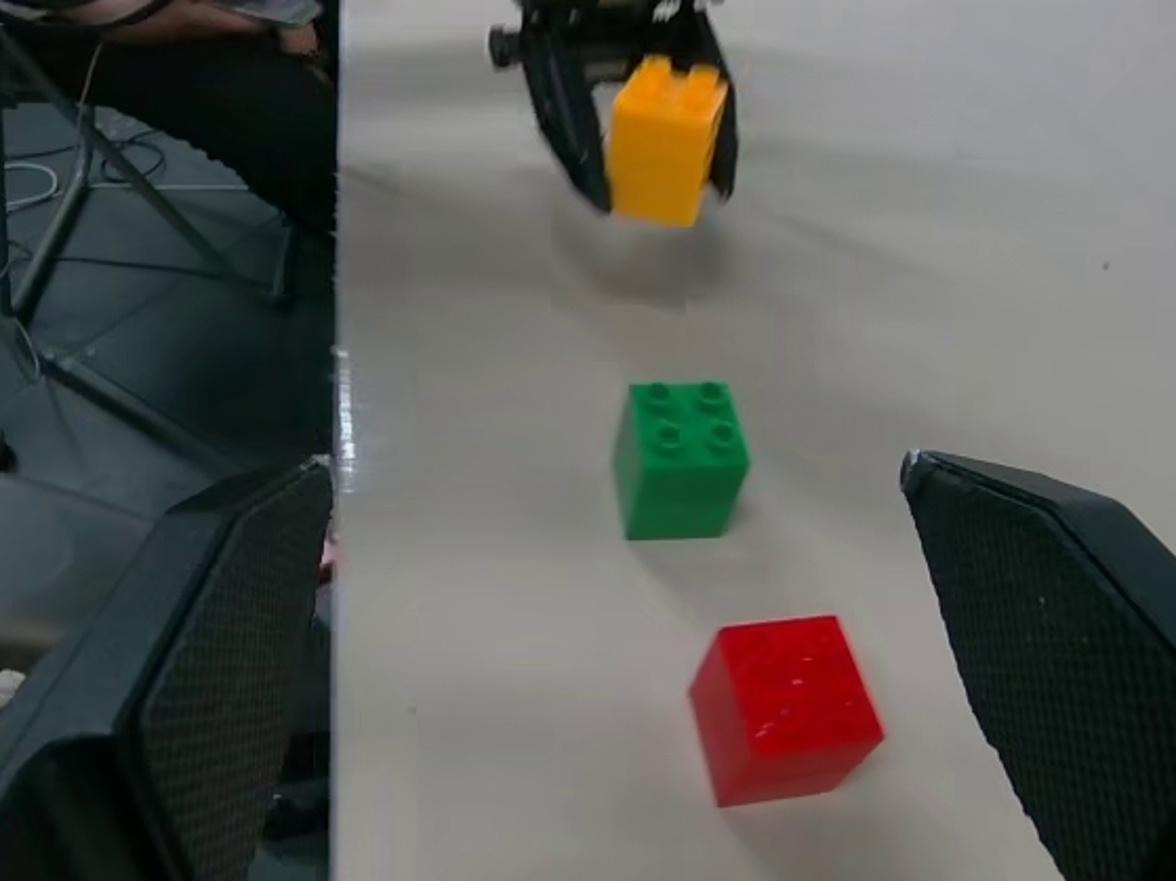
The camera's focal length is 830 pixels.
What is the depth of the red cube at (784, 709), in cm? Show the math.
Physical size ≈ 4.1 cm
Opposite edges: (764, 622), (805, 794)
Size in the image = √((805 - 764)² + (794 - 622)²) = 177 px
Distance from the camera = focal length · physical size / size in the image = 830 · 4.1 / 177 = 19.2 cm
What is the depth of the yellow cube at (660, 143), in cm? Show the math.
Physical size ≈ 4.8 cm
Opposite edges: (644, 217), (676, 72)
Size in the image = √((676 - 644)² + (217 - 72)²) = 148 px
Distance from the camera = focal length · physical size / size in the image = 830 · 4.8 / 148 = 26.9 cm
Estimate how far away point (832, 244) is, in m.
0.346
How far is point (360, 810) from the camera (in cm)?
19.2
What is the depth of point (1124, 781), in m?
0.064
